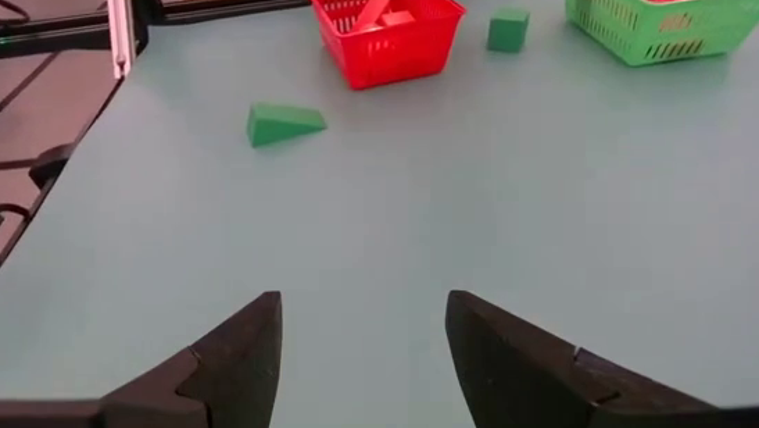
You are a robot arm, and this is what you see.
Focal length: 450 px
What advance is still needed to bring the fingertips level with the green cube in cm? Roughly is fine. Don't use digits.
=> thirty-five centimetres
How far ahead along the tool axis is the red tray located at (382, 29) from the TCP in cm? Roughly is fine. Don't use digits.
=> thirty centimetres
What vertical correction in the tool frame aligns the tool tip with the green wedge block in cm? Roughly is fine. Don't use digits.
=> up by one centimetre
